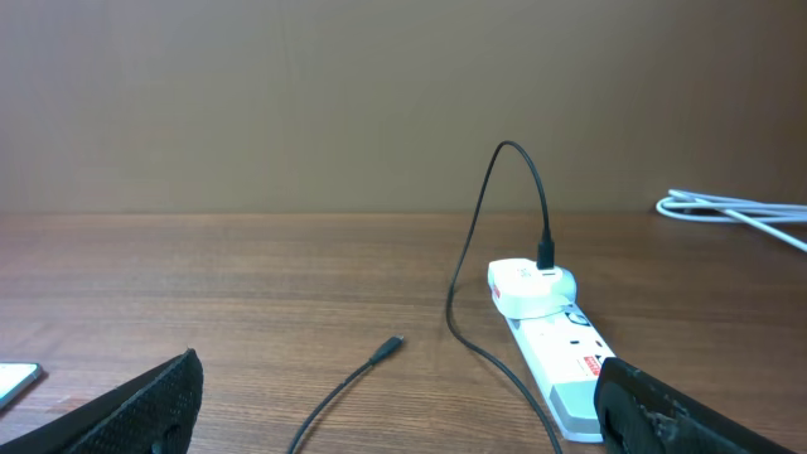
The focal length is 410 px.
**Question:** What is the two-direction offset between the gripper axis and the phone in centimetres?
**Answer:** left by 31.7 cm / down by 18.9 cm

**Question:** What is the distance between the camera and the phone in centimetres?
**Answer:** 34.4 cm

